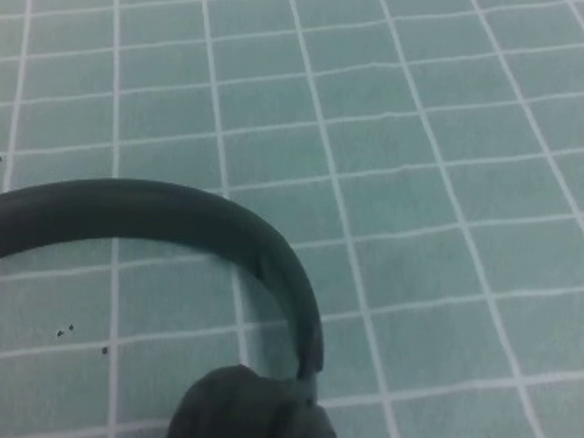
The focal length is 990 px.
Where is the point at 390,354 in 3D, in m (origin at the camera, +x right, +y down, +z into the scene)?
(0.036, 0.050, 0.362)

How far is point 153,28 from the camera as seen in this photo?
21.04 inches

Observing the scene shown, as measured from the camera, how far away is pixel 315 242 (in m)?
0.406

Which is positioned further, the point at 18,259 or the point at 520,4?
the point at 520,4

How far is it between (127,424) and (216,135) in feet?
0.535

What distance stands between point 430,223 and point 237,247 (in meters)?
0.082

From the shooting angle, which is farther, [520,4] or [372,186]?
[520,4]

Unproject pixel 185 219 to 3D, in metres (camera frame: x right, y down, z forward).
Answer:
(-0.043, 0.000, 0.397)

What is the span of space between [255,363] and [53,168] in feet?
0.490

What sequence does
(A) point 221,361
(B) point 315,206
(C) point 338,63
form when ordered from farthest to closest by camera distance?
(C) point 338,63
(B) point 315,206
(A) point 221,361

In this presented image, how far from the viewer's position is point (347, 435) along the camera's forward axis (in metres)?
0.336

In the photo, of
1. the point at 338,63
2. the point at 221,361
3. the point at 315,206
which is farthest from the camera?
the point at 338,63

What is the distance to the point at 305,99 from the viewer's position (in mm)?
481

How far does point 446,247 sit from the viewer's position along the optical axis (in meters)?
0.401

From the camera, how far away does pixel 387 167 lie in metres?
0.440

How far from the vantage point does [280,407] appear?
27.7 cm

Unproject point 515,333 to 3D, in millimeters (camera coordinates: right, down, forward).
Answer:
(82, 42, 367)

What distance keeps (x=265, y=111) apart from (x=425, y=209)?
0.101 meters

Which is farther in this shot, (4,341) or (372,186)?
(372,186)

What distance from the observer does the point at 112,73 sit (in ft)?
1.655

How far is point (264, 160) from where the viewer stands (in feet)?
1.467

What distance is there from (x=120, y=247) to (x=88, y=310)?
3.5cm
